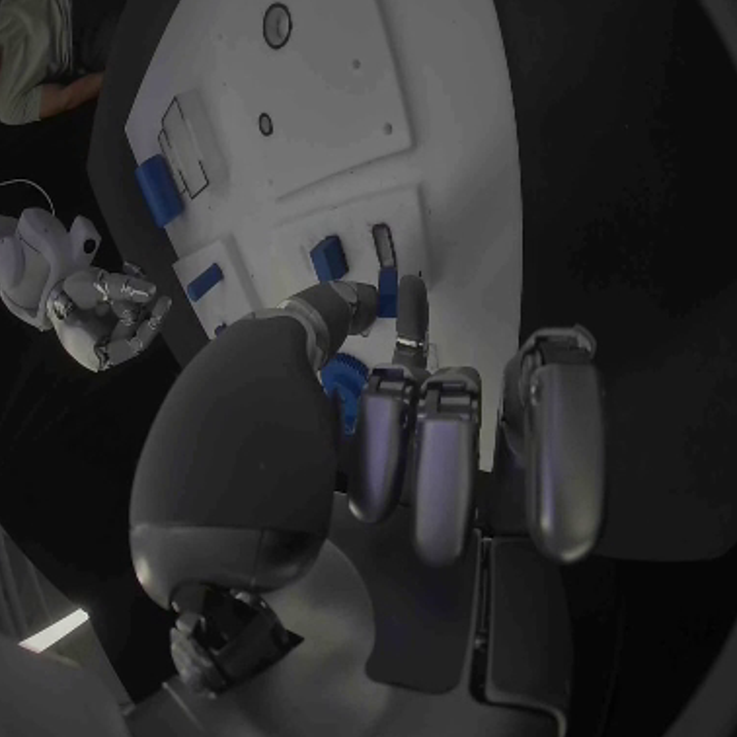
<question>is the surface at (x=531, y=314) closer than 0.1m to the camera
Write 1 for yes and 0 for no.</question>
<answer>0</answer>
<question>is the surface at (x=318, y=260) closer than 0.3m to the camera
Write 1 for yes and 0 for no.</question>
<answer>1</answer>
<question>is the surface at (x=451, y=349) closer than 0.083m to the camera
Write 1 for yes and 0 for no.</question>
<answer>0</answer>
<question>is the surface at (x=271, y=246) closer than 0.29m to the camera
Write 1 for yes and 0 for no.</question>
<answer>1</answer>
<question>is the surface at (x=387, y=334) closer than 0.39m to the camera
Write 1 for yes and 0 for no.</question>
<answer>1</answer>
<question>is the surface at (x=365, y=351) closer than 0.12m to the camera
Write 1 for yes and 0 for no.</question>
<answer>0</answer>
